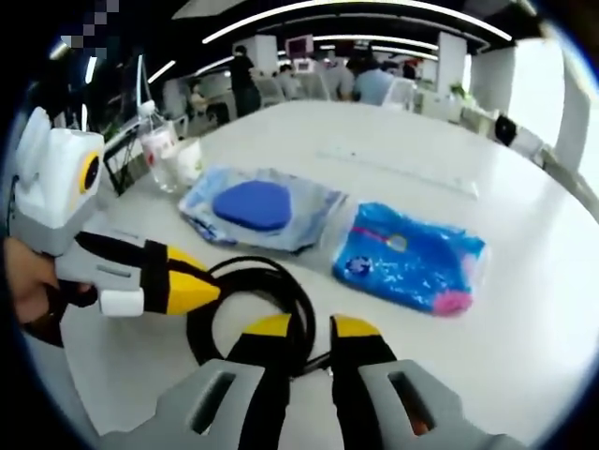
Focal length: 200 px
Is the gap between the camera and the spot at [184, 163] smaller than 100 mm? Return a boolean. false
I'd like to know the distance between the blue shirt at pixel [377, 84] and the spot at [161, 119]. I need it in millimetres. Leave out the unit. 1897
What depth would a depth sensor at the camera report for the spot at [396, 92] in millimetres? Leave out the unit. 1457
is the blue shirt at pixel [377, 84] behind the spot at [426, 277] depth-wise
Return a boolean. true
